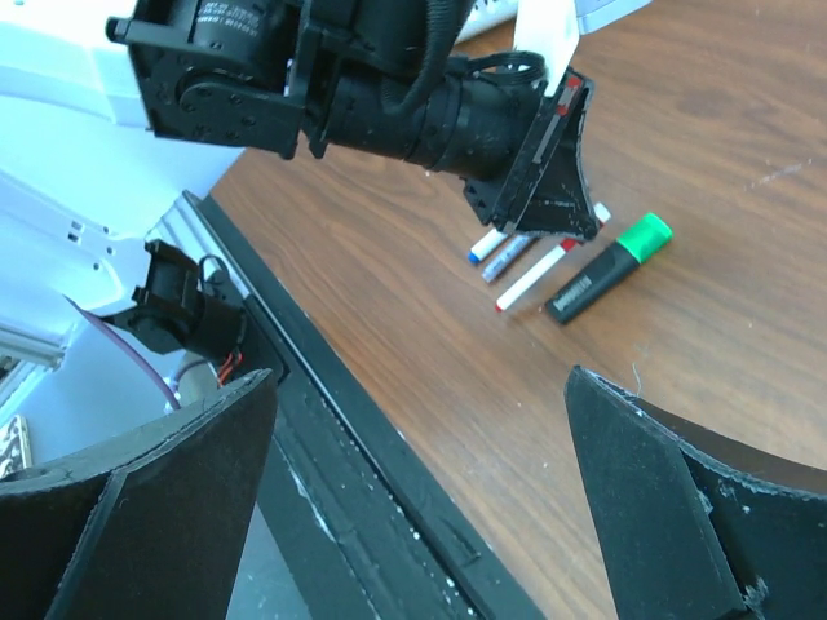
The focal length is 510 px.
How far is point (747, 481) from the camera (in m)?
0.071
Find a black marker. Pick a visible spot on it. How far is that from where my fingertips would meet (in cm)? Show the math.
Where the fingertips would meet: pixel (419, 379), depth ≈ 14.9 cm
Black marker: pixel (633, 248), depth ≈ 37.5 cm
Ahead = object depth - fingertip depth = 37.5 - 14.9 = 22.6 cm
Right of the fingertips ≈ 15.7 cm
Down from the fingertips ≈ -6.9 cm
Straight-line distance = √(ahead² + right² + down²) = √(22.6² + 15.7² + (-6.9)²) = 28.4 cm
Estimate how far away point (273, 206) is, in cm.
63.4
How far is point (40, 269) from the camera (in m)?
0.380
